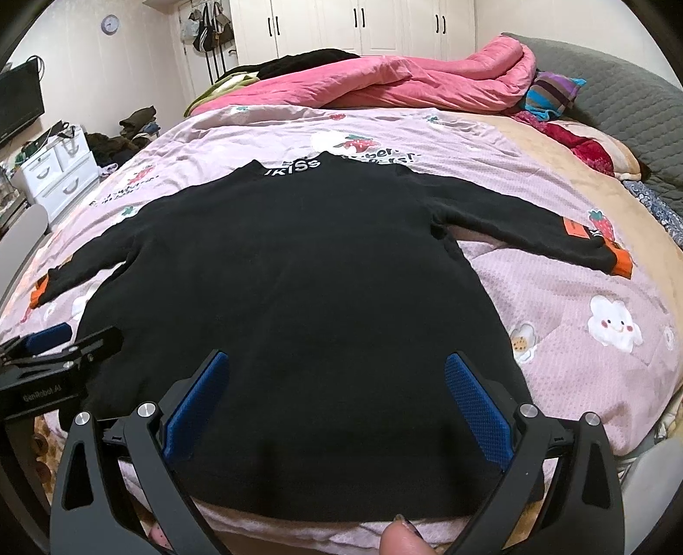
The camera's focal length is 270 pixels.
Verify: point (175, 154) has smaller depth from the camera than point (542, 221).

No.

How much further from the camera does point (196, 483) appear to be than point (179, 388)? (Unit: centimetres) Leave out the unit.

3.6

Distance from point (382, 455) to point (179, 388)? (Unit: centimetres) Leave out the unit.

11.7

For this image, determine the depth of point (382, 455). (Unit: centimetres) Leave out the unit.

12.8

